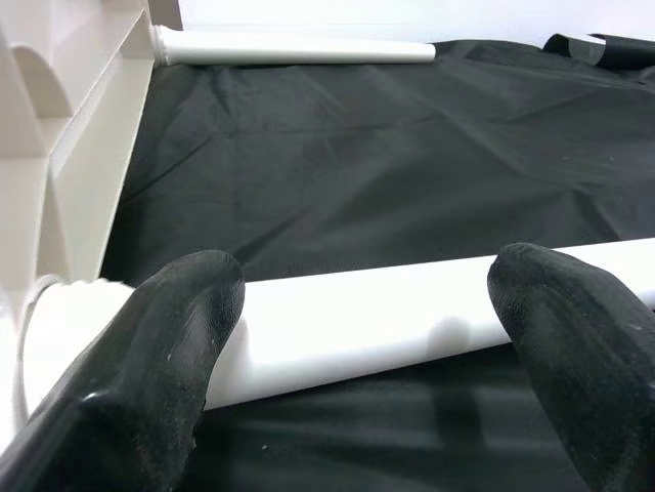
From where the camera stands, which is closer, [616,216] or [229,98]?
[616,216]

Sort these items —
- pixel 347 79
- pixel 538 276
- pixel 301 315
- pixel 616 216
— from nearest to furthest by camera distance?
pixel 538 276
pixel 301 315
pixel 616 216
pixel 347 79

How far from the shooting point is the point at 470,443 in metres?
0.129

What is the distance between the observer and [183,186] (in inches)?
9.90

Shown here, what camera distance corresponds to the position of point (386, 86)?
1.478ft

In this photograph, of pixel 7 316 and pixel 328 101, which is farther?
pixel 328 101

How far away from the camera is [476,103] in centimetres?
42.0

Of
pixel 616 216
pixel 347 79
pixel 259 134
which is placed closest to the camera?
pixel 616 216

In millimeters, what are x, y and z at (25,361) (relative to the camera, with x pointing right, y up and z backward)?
(-63, -24, -85)

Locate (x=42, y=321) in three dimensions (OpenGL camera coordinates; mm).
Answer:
(-64, -17, -91)

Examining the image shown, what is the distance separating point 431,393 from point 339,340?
43mm

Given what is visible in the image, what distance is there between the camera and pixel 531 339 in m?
0.082

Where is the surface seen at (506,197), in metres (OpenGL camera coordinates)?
(0.106, 0.029, -0.256)

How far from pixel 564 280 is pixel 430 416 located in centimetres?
7.8

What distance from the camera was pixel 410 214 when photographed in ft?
0.766

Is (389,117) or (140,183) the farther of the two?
(389,117)

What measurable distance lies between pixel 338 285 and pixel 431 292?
1.20 inches

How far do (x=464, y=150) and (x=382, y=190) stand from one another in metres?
0.097

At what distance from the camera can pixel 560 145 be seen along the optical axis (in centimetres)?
33.7

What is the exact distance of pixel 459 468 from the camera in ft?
0.405

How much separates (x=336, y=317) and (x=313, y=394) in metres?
0.030

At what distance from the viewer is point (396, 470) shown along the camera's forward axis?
12.1cm

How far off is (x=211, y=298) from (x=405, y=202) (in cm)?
18.1
